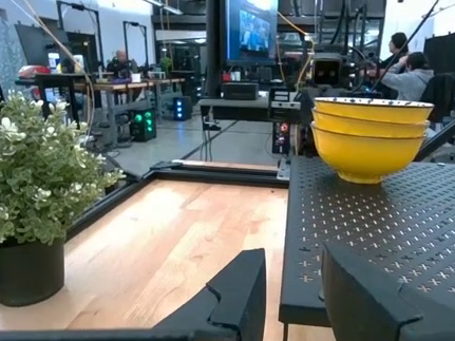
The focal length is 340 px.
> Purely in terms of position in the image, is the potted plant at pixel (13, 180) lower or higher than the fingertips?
higher
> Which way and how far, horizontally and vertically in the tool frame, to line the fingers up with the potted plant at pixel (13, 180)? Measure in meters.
left: 0.220 m, down: 0.032 m
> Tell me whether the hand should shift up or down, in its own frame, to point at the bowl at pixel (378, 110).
up
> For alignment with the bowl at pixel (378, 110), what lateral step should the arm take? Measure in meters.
right: 0.097 m
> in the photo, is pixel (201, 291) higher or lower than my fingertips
lower
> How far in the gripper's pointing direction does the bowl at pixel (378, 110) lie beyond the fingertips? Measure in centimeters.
around 21.9 cm
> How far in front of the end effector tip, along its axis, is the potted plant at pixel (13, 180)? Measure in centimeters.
around 17.8 cm
